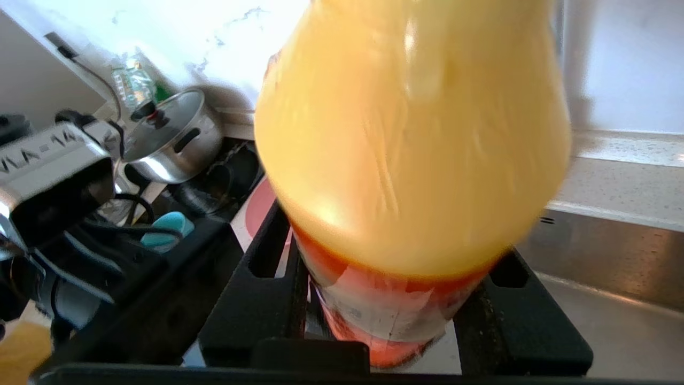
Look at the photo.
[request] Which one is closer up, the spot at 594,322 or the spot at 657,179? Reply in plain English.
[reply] Of the spot at 594,322 and the spot at 657,179, the camera is closer to the spot at 657,179.
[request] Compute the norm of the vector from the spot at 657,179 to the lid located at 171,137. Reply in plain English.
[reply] The vector from the spot at 657,179 to the lid located at 171,137 has a length of 883 millimeters.
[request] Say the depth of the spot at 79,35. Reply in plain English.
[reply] By my estimate, the spot at 79,35 is 1032 millimeters from the camera.
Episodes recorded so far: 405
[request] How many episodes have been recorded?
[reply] 405 episodes
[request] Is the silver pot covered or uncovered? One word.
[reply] Covered
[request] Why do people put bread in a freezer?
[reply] Freezing keeps bread from going stale or mouldy for much longer.
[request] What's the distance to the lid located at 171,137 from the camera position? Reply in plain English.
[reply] By my estimate, the lid located at 171,137 is 801 millimeters from the camera.
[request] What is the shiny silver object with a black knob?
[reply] It is a metal cooking pot with a lid.
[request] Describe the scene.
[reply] A black gripper holds a yellow and red container close to the camera in a kitchen. Behind it are a metal pot on a stove, a light blue cup and a metal sink. The wall behind is white with a marbled pattern.
